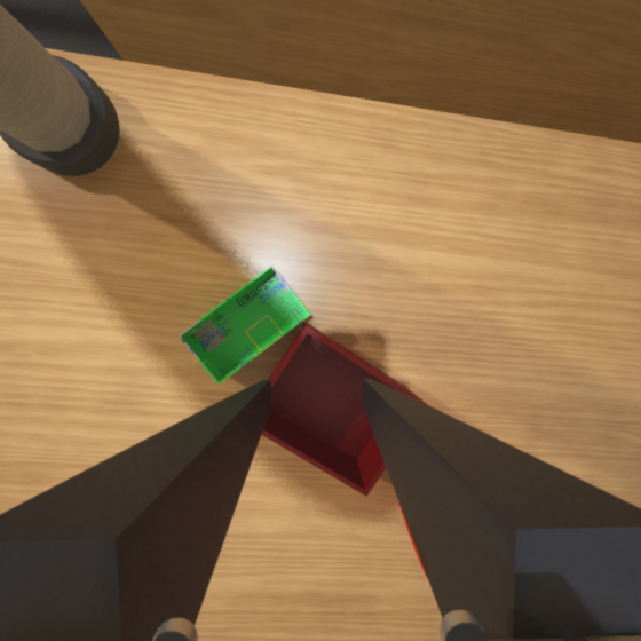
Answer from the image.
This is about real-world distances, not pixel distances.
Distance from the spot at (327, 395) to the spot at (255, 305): 12 centimeters
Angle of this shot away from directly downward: 6°
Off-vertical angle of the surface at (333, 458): 0°
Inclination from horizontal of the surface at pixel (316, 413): 0°
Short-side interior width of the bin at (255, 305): 5 centimeters
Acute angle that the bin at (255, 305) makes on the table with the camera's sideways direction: 37°
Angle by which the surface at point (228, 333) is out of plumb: 90°
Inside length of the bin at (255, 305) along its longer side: 10 centimeters
